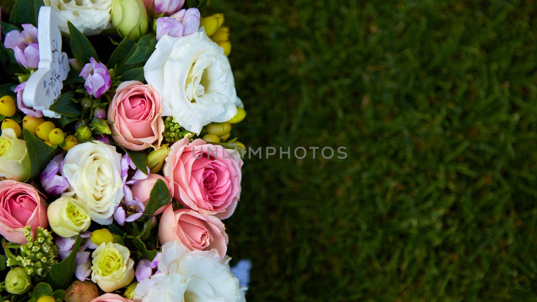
Q1. What is the distance between the camera and the pink rose at x=204, y=177, in cm?
A1. 39.5

Q2. Guess how far the small green cluster flower at x=36, y=253 is from the lens. Use cm.
A2. 35.2

Q3. Given 90 centimeters, is the spot at pixel x=217, y=193 nearer the camera than that?
A3. yes

Q4. Distance of the white rose at x=193, y=80 from the lens, in cm?
A4. 38.8

Q5. Is the yellow-green rose at x=111, y=266 more than 84 centimeters from where the picture was taken?
A5. no

Q6. What's the distance to the spot at pixel x=160, y=141 from the camera position, in cm?
A6. 39.6

Q7. Judge whether the green leaf at x=64, y=268 lies more than 20 centimeters away from the camera.
A7. yes

